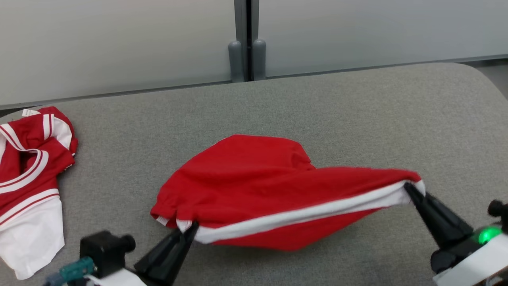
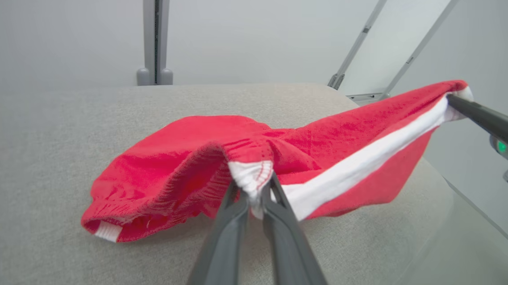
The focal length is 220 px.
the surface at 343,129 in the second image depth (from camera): 19.9 centimetres
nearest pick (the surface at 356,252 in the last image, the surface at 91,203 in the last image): the surface at 91,203 in the last image
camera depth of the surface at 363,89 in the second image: 157.7 centimetres
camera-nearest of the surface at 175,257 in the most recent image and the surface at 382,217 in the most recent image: the surface at 175,257 in the most recent image
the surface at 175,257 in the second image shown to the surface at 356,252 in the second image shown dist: 23.2 centimetres
